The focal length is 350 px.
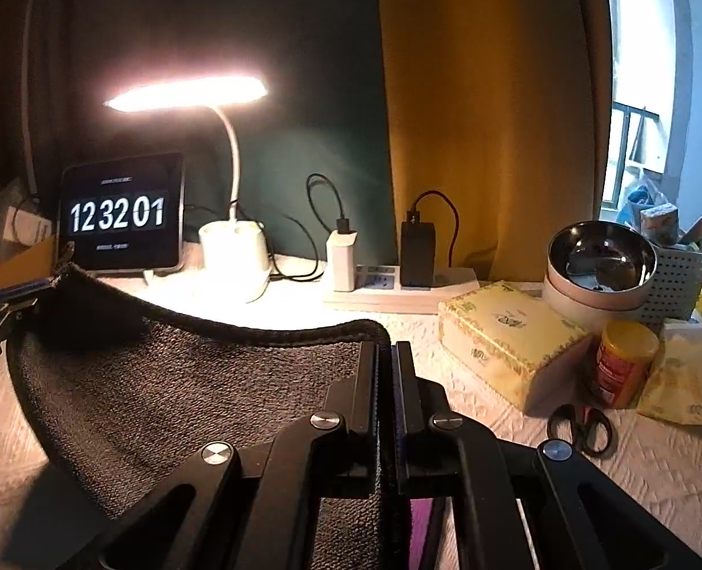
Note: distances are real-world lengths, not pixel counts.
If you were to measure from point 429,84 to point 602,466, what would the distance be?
410mm

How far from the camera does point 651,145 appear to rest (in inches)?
55.64

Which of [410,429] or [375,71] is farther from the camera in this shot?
[375,71]

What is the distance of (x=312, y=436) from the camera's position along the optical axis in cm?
7.3

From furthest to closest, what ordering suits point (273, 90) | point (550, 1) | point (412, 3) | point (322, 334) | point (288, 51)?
1. point (273, 90)
2. point (288, 51)
3. point (412, 3)
4. point (550, 1)
5. point (322, 334)

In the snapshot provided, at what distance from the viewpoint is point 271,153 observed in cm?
42.1

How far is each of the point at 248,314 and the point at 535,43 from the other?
0.43 meters

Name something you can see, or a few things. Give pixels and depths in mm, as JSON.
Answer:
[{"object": "orange jar", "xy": [622, 365], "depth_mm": 218}, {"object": "steel bowl", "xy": [599, 256], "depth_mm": 297}]

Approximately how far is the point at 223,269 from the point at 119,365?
0.29m

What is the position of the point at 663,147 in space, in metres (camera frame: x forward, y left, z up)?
(1.322, -1.810, 0.777)

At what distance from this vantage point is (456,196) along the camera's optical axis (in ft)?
1.29

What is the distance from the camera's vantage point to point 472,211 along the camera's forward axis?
39.4 centimetres

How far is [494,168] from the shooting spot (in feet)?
1.15

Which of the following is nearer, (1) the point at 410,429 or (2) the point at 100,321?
(1) the point at 410,429

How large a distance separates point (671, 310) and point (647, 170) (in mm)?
1978

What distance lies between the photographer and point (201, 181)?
0.48 metres

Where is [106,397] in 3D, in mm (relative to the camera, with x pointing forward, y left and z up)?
(155, 138, -65)

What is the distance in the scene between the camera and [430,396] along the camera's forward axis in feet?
0.30
